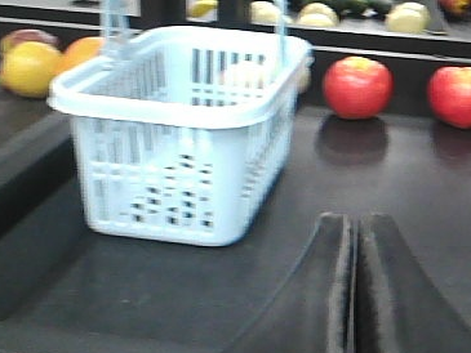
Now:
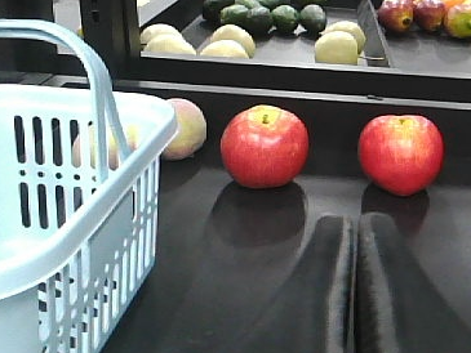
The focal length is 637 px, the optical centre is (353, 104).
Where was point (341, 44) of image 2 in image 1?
[409, 19]
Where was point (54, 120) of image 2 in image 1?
[221, 52]
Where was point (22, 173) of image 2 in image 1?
[195, 90]
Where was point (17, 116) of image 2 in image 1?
[196, 49]
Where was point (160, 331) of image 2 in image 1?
[298, 193]
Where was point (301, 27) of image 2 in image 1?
[370, 10]
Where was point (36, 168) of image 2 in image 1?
[204, 87]
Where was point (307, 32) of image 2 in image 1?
[376, 14]
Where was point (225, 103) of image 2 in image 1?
[322, 58]
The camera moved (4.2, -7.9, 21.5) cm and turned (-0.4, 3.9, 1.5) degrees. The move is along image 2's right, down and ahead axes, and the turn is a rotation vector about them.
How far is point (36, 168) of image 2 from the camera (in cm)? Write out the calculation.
In image 1: (204, 87)
Lens distortion: small
Without the rotation = (204, 87) rotated by (0.4, -3.9, -1.5) degrees = (157, 87)
Disparity in x = 157 − 36 = 121 px
Pixels from centre = 157 − 353 = -196 px
Depth = (focal length × move right − pixels from centre × move ahead) / disparity = (637 × 4.2 − (-196) × 21.5) / 121 = (2675.4 − (-4214)) / 121 = 6889.4 / 121 = 56.9 cm
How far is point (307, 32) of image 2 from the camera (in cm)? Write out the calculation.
In image 1: (376, 14)
Lens distortion: small
Without the rotation = (376, 14) rotated by (0.4, -3.9, -1.5) degrees = (330, 9)
Disparity in x = 330 − 307 = 23 px
Pixels from centre = 330 − 353 = -23 px
Depth = (focal length × move right − pixels from centre × move ahead) / disparity = (637 × 4.2 − (-23) × 21.5) / 23 = (2675.4 − (-494.5)) / 23 = 3169.9 / 23 = 137.8 cm
